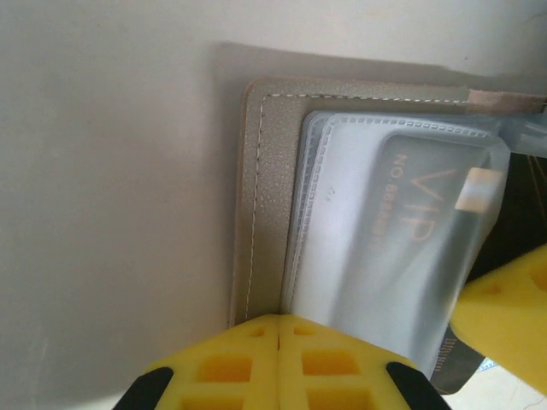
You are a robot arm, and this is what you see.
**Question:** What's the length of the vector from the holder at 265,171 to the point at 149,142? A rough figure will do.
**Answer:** 2cm.

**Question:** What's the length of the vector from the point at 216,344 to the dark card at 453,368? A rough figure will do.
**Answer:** 9cm.

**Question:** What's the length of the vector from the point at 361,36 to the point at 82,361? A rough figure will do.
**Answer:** 9cm.

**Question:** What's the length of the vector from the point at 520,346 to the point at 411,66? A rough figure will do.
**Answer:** 7cm.

